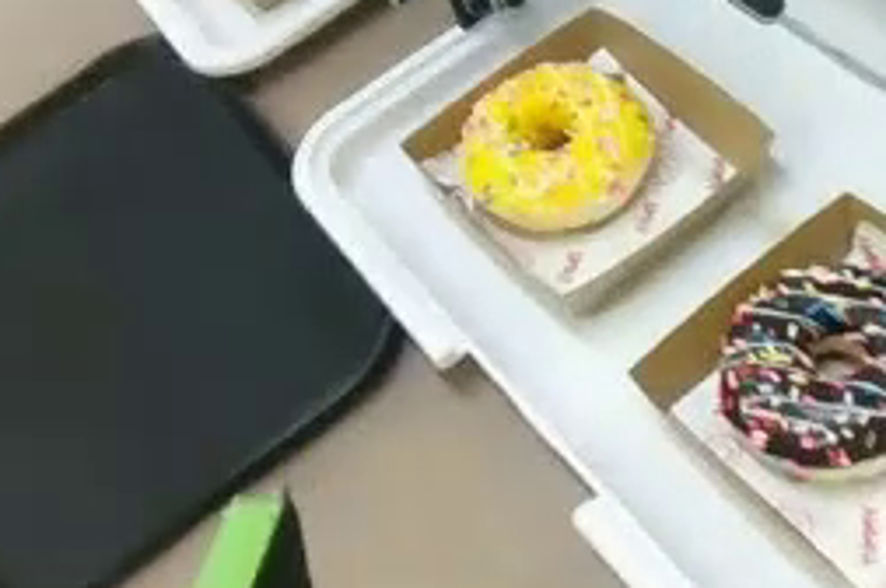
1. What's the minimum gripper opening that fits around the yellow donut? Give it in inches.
About 3.6 inches.
